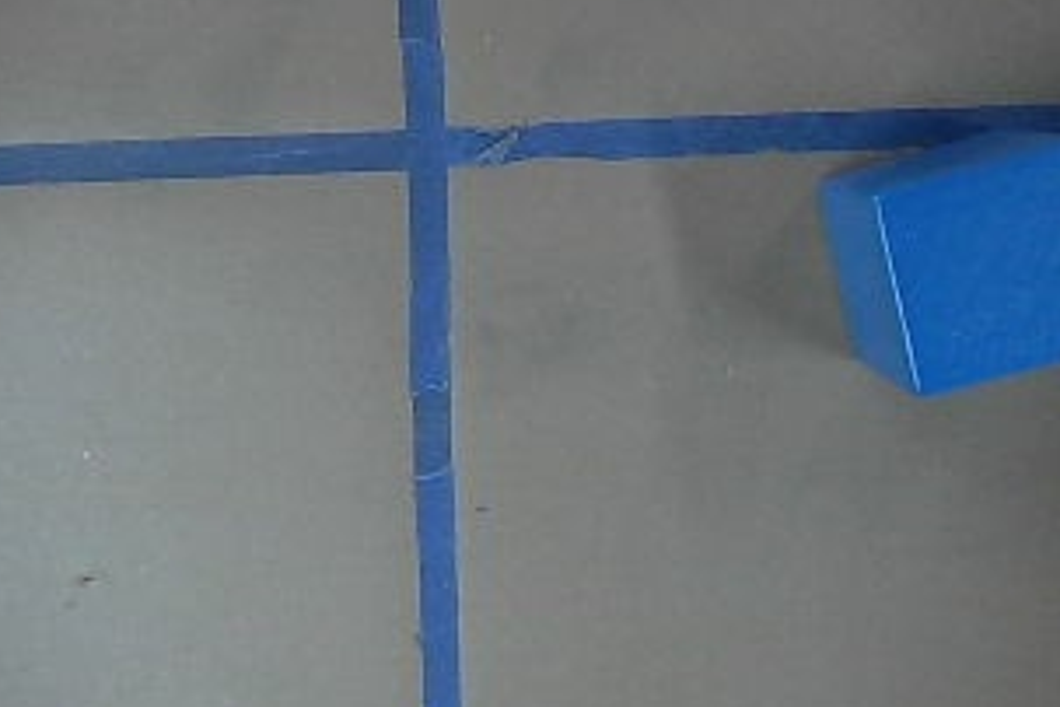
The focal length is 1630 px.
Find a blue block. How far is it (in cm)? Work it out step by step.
Location: (970, 243)
Edges: (945, 149), (1001, 376)
Size in the image = √((1001 - 945)² + (376 - 149)²) = 234 px
Actual size ≈ 5.4 cm
Distance = focal length × actual size / size in the image = 1630 × 5.4 / 234 = 37.6 cm
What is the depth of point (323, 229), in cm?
41.3
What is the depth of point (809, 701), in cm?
44.0
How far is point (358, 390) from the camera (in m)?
0.422
